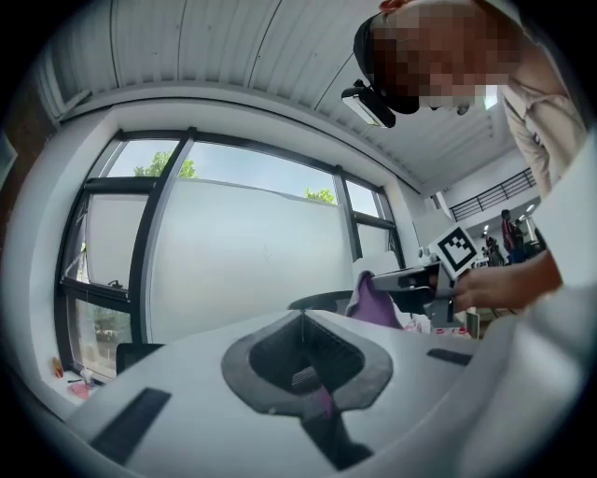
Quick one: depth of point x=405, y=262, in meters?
1.63 meters.
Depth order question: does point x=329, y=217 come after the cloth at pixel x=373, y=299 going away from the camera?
Yep.
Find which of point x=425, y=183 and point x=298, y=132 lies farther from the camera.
Point x=425, y=183.
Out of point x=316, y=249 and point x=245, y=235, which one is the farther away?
Point x=316, y=249.
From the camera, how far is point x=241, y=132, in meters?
1.14 meters.
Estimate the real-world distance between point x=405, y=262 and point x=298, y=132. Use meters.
2.04 meters.
